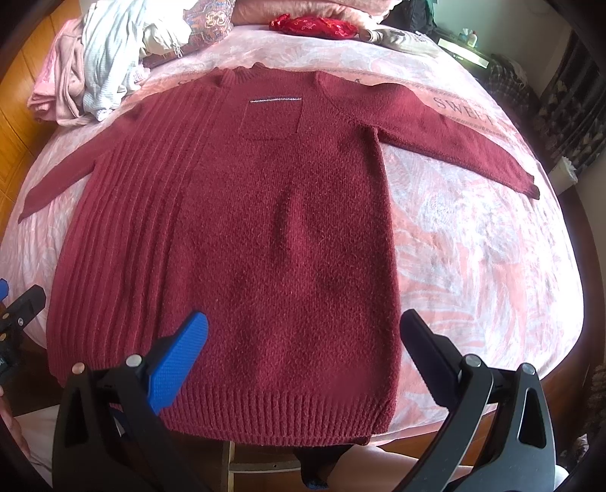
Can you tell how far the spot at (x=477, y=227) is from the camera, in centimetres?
~25.9 cm

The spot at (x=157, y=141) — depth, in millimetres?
~291 mm

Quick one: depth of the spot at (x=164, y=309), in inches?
~8.2 in

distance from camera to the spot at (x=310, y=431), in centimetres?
~16.6 cm

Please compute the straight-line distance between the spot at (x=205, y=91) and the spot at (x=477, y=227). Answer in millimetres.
~515 mm

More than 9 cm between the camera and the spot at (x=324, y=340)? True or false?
true

